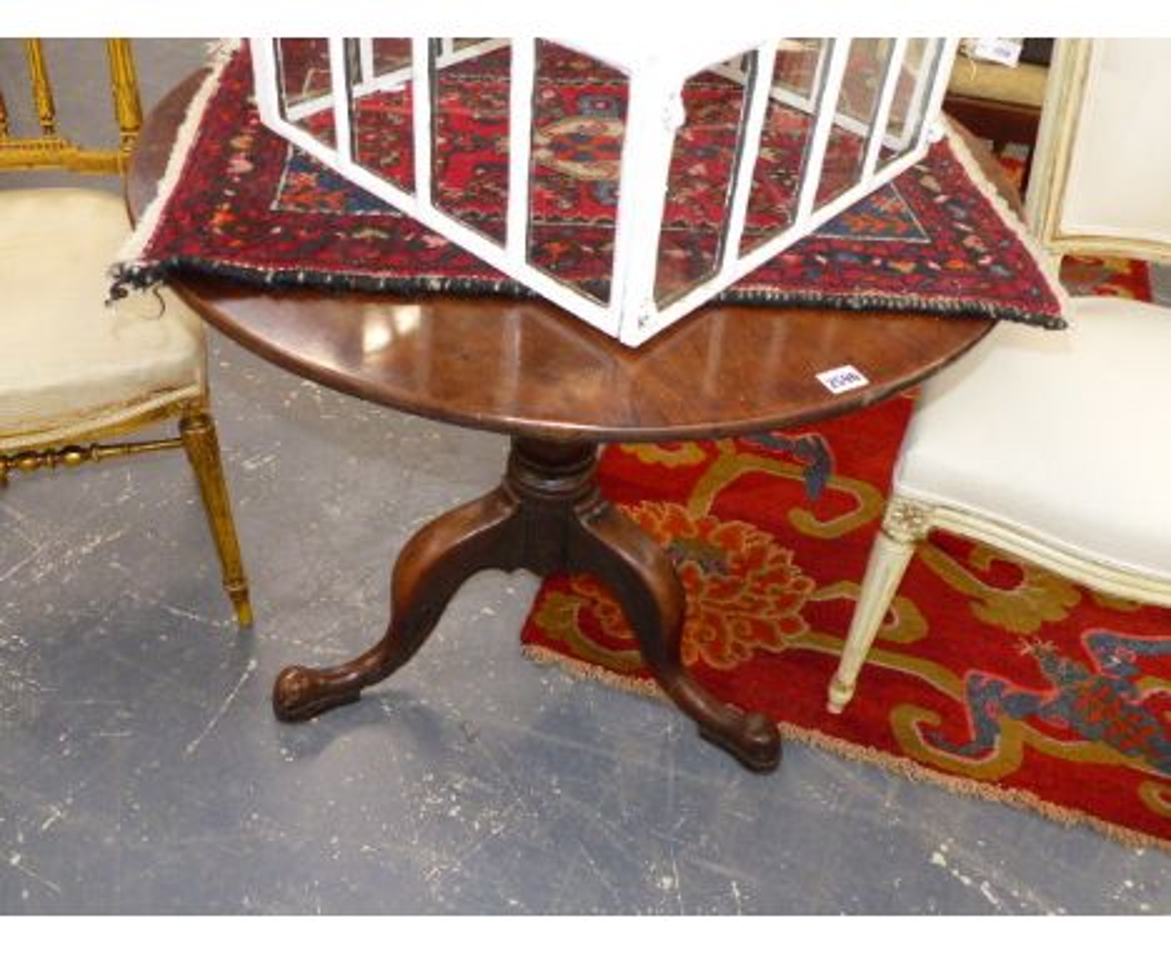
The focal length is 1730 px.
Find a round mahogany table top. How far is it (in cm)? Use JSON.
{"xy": [564, 354], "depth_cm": 170.7}
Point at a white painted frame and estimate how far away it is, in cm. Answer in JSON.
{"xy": [636, 158], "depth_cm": 155.9}
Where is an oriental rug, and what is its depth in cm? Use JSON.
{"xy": [571, 206], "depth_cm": 182.1}
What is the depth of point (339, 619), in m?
2.506
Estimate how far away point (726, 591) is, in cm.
259.2
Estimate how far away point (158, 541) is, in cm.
261.4
